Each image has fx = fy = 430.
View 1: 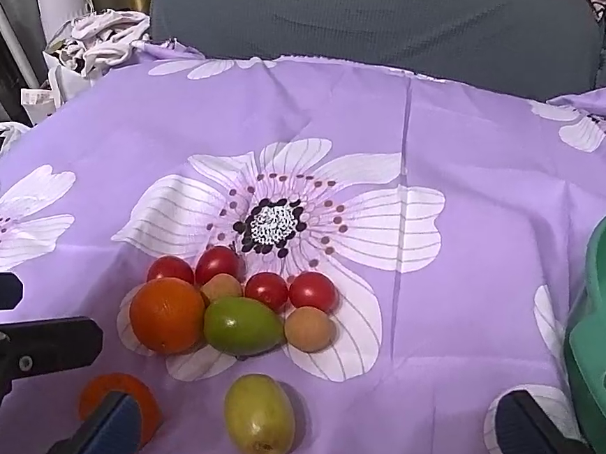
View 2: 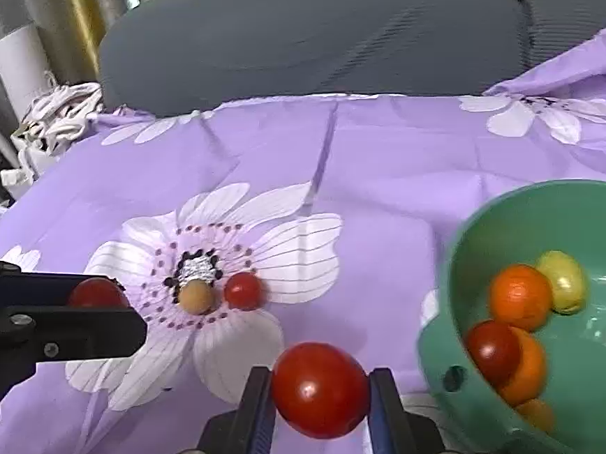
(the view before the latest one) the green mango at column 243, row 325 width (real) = 1.8 inches
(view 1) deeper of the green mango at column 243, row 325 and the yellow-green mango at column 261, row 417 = The green mango
